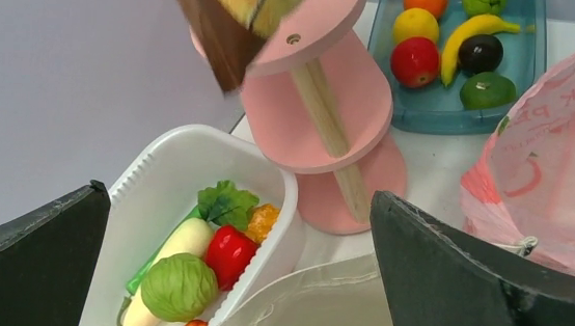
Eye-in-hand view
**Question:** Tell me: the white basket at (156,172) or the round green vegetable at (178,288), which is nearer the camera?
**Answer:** round green vegetable

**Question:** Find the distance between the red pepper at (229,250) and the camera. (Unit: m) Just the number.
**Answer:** 0.637

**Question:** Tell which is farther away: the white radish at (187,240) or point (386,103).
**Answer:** white radish at (187,240)

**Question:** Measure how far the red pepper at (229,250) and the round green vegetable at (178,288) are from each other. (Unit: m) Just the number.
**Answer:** 0.097

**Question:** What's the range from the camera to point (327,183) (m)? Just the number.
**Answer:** 0.698

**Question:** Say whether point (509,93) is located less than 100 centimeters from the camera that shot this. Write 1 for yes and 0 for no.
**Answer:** 1

